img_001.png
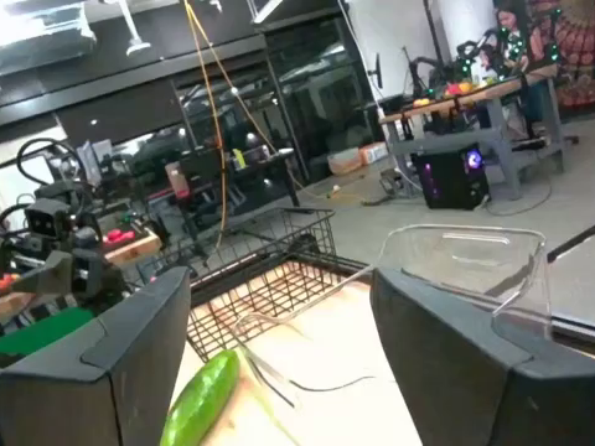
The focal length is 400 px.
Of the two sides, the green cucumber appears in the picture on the left.
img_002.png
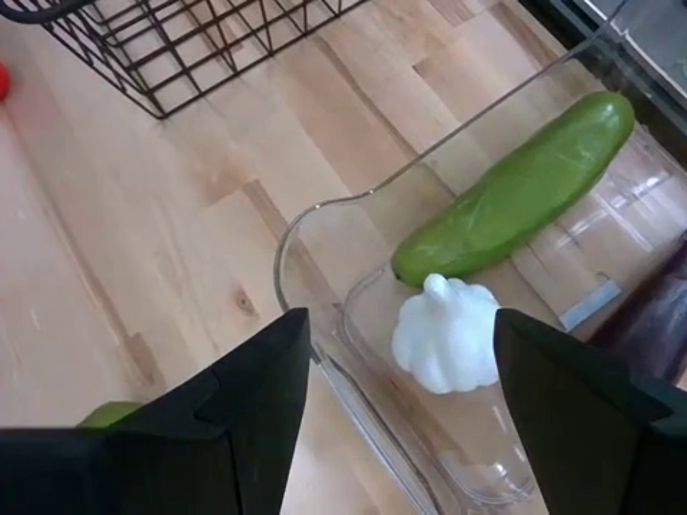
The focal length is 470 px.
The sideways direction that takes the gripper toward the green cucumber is right.
